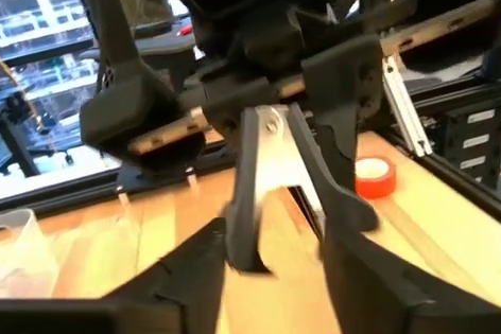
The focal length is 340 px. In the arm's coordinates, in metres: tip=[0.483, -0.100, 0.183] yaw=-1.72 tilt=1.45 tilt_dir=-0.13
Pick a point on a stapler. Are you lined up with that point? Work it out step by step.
Stapler: pixel (263, 161)
Where the gripper would land if lowered vertically: below the picture
Offset right in the picture ≈ 0.000 m
Offset up in the picture ≈ 0.031 m
Picture right, in the arm's axes = (cos(yaw), sin(yaw)) = (cos(-1.72), sin(-1.72)) = (-0.149, -0.989)
Picture up, in the arm's axes = (-sin(yaw), cos(yaw)) = (0.989, -0.149)
Move = offset right × picture right + offset up × picture up = 0.000 × (-0.149, -0.989) + 0.031 × (0.989, -0.149) = (0.031, -0.005) m
Goal = tip + move = (0.483, -0.100) + (0.031, -0.005) = (0.514, -0.105) m
Distance to move = √(0.031² + (-0.005)²) = 0.031 m
Lined up (within 0.02 m)? 0.031 ≥ 0.02, so no
